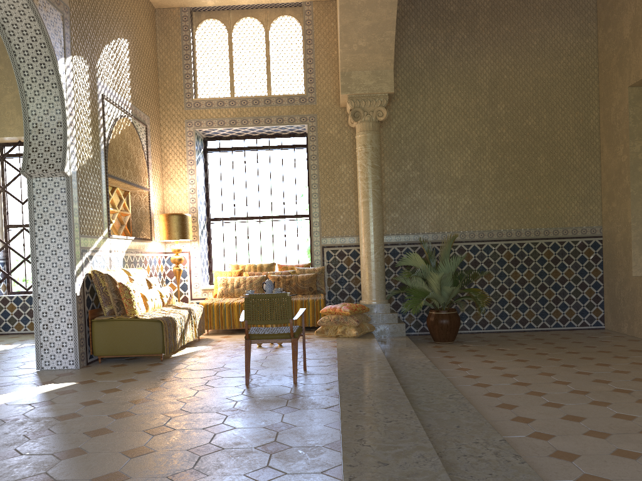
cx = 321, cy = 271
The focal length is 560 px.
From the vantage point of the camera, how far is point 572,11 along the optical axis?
13538 millimetres

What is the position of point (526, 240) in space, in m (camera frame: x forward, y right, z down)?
(13.70, 5.08, -0.77)

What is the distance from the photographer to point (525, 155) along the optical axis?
13653 mm

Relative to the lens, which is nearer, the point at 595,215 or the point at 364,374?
the point at 364,374

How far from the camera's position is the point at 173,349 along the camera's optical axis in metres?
9.68

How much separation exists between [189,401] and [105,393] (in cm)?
136

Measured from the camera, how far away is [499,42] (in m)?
13.6

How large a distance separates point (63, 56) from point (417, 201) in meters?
8.30

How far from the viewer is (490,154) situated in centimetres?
1367

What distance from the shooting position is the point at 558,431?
20.2 feet

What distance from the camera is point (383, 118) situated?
1274 cm

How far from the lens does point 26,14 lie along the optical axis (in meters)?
8.07

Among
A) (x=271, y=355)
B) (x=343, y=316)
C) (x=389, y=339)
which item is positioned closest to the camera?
(x=271, y=355)

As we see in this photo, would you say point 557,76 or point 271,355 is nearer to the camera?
point 271,355

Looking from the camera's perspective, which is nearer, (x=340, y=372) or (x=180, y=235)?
(x=340, y=372)

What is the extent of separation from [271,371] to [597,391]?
4.65 metres

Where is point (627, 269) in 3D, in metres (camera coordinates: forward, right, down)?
(12.54, 6.93, -0.04)

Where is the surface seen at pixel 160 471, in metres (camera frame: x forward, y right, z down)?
(4.42, -1.28, 1.59)

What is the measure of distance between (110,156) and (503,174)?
907cm

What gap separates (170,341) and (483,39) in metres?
10.4

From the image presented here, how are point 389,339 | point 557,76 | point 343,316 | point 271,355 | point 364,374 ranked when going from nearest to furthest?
point 364,374, point 271,355, point 343,316, point 389,339, point 557,76

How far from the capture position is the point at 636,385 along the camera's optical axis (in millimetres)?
8060

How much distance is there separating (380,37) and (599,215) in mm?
6872
